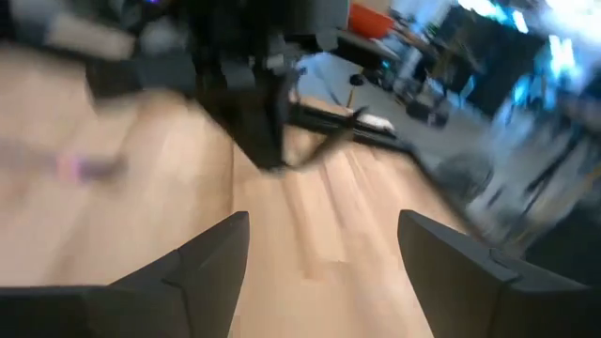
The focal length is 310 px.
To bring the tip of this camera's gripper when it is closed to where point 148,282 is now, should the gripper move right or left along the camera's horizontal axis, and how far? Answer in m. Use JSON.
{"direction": "left", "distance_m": 0.039}

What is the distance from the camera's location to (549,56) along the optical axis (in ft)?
11.636

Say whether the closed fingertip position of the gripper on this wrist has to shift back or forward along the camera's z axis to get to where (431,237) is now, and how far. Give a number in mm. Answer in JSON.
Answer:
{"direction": "back", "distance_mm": 24}

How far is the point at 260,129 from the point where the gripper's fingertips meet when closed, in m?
0.117

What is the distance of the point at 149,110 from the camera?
44.3 cm

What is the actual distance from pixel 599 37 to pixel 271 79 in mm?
4713

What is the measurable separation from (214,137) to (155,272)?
405 millimetres

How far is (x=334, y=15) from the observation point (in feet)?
0.572

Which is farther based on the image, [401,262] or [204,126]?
[204,126]

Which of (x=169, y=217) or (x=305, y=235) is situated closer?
(x=169, y=217)

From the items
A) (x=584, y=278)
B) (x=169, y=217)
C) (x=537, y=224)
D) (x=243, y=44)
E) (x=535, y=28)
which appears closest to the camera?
(x=243, y=44)

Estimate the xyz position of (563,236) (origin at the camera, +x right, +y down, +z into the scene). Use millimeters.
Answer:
(1738, 422, 1969)

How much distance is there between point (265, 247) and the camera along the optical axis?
32.0 cm

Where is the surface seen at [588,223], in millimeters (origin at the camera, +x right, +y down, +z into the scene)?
(1803, 325, 1873)

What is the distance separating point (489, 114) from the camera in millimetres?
4035

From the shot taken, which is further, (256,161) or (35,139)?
(35,139)

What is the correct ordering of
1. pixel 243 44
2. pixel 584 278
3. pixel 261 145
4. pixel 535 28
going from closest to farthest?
pixel 243 44, pixel 261 145, pixel 584 278, pixel 535 28

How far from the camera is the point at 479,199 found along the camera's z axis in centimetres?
279.0

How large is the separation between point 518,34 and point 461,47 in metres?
0.633

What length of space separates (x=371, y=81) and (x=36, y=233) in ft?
16.482

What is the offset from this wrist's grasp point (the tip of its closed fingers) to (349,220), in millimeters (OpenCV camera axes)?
(60, 47, 302)

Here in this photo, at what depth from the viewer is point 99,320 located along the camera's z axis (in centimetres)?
3.6

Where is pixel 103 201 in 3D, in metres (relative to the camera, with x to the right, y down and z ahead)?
(-0.186, 0.029, 0.290)

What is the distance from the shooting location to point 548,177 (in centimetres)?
270.9

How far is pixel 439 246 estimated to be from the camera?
0.081 metres

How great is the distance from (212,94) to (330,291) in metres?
0.221

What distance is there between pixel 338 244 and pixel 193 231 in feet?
0.545
